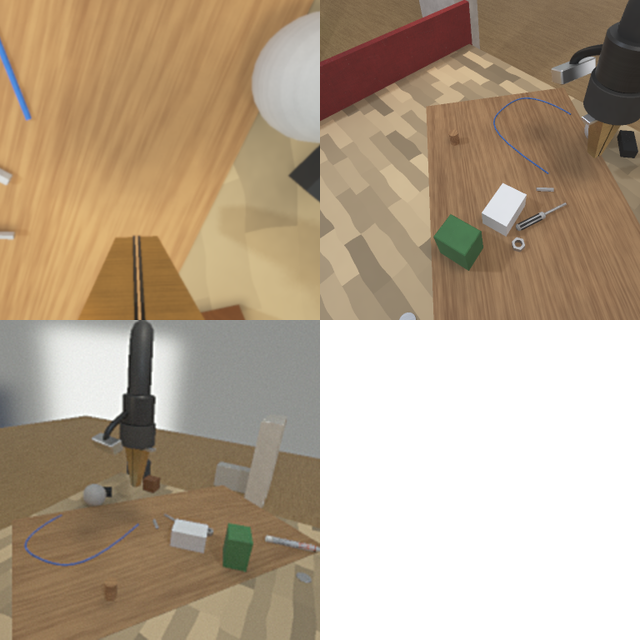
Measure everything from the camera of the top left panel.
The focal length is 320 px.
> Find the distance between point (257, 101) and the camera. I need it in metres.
0.152 m
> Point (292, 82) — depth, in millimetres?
131 mm
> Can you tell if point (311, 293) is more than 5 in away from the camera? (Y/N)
Y
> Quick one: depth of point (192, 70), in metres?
0.172 m
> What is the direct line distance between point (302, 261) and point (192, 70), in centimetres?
15.2 cm
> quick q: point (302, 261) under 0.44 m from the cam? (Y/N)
Y
